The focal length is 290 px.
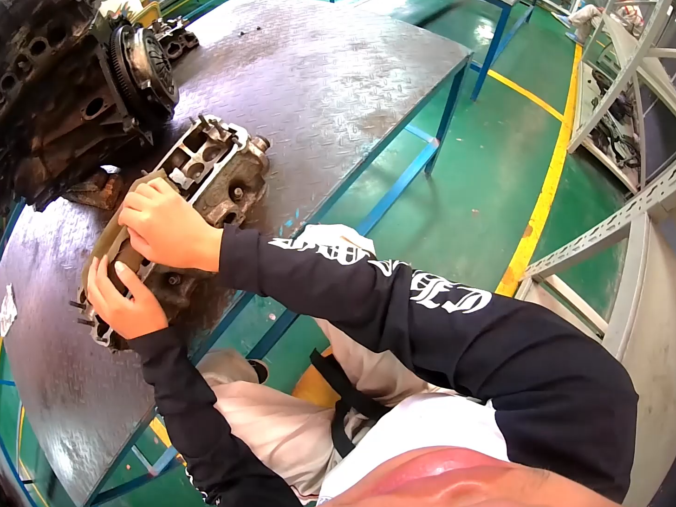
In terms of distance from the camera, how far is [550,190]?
1.162m

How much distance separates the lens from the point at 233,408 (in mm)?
366

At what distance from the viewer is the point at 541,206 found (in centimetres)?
114.4

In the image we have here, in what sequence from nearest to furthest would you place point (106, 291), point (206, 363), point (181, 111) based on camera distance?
point (106, 291), point (206, 363), point (181, 111)

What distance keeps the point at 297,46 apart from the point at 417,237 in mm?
860

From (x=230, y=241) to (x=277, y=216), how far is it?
185 mm

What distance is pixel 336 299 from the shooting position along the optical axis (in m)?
0.314

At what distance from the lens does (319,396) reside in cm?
60.8

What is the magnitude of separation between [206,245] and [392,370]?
1.021ft

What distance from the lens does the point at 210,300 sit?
44.3cm

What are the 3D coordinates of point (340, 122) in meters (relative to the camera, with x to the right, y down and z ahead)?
(0.005, -0.261, 0.528)

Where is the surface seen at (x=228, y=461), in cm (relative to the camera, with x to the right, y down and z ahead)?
(-14.8, 28.4, 28.9)

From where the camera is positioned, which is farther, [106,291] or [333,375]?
[333,375]

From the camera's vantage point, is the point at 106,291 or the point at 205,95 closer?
the point at 106,291

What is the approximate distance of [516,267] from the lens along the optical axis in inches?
41.79

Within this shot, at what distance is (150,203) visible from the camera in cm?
27.0

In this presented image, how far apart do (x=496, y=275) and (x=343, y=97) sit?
958 millimetres

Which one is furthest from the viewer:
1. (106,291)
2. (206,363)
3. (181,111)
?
(181,111)

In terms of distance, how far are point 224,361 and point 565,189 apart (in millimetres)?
1714

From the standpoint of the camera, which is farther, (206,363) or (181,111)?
(181,111)

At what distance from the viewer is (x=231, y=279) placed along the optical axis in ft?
0.998

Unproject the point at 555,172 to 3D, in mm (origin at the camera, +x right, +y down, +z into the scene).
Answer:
(1206, -437, 1200)

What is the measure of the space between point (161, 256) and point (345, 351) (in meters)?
0.291
